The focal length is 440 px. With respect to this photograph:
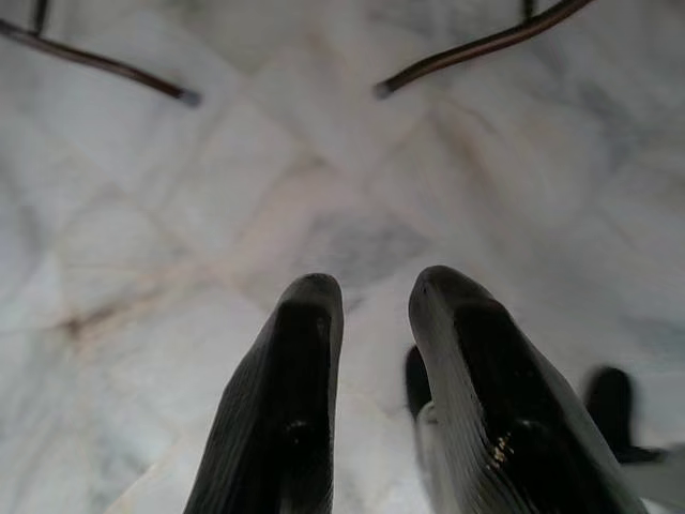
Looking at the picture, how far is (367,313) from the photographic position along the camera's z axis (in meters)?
0.662

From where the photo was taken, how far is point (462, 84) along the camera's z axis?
0.796 m

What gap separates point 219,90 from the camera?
80.5cm

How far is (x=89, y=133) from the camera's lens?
31.87 inches

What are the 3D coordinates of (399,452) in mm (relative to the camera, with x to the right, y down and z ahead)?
(77, 283, 626)

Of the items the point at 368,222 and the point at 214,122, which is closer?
the point at 368,222

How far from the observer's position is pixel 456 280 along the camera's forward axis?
8.8cm

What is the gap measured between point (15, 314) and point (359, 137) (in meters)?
0.678

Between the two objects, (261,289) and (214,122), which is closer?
(261,289)

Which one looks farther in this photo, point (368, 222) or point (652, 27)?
point (652, 27)

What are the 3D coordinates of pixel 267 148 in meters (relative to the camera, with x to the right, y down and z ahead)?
(-0.142, -0.193, 0.778)

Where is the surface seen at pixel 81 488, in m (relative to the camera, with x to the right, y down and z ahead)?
(-0.414, 0.364, 0.678)

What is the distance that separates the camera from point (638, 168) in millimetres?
798

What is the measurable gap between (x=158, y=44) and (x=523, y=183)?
72.8 centimetres

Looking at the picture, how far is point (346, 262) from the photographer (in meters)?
0.682

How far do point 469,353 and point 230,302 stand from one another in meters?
0.664

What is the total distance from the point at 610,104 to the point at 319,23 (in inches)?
22.35

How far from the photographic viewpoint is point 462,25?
812 millimetres

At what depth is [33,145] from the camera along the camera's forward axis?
0.818 metres

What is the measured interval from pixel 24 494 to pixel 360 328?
0.595 m

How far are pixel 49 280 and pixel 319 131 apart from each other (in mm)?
548
